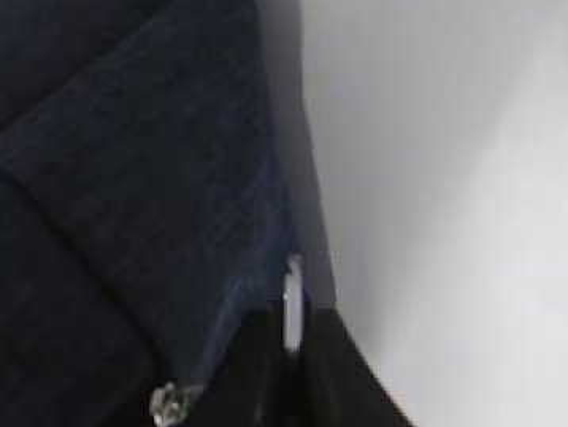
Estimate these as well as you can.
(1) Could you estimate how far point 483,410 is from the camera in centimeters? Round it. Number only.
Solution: 21
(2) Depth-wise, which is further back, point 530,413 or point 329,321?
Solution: point 530,413
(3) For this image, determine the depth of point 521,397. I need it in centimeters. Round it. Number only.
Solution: 20
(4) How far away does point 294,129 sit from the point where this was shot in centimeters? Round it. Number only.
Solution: 20
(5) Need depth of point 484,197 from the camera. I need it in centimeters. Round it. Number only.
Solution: 18
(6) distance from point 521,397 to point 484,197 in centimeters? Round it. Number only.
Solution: 6
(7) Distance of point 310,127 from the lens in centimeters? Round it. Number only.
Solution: 20
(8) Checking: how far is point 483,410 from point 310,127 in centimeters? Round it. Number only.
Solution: 9
